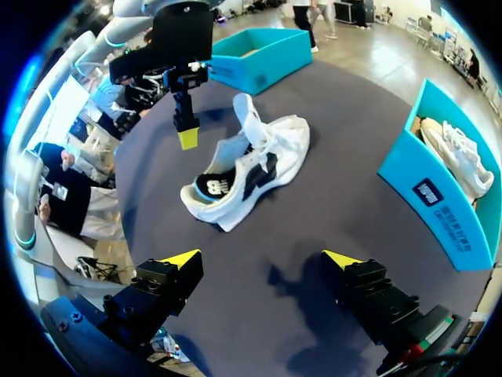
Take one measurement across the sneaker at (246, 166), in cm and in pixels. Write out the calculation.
Physical size ≈ 13.9 cm
Edge pixels: (216, 149), (280, 186)
Size in the image = √((280 − 216)² + (186 − 149)²) = 74 px
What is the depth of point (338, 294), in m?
0.08
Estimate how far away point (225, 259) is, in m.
0.31
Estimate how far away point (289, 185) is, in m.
0.33
